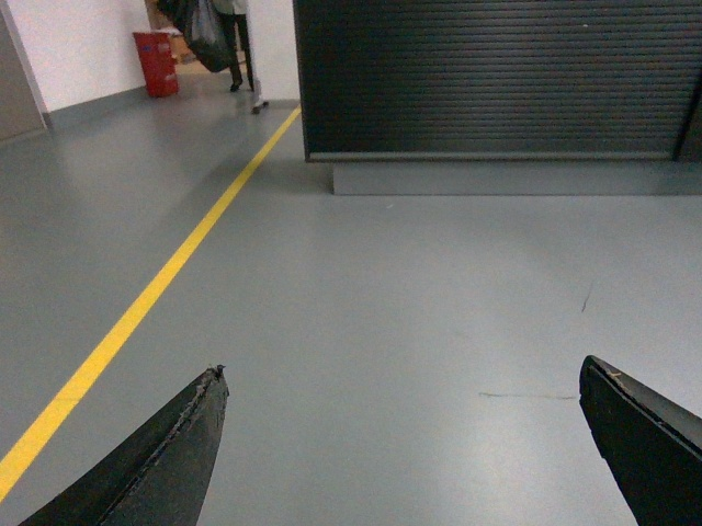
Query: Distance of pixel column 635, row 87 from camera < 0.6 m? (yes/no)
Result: No.
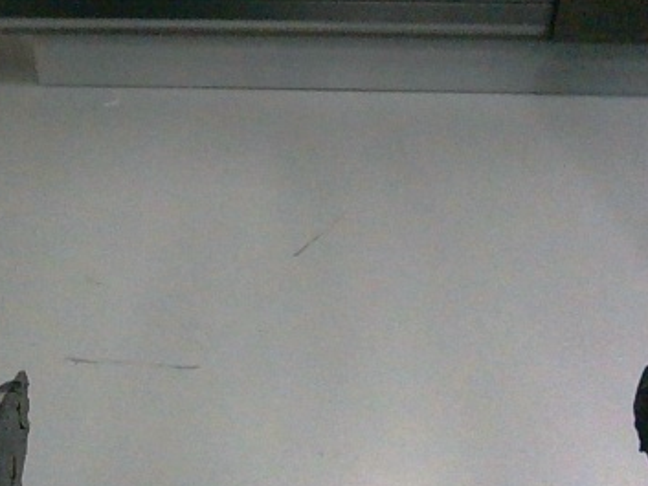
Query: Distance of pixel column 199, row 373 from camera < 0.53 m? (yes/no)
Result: No.
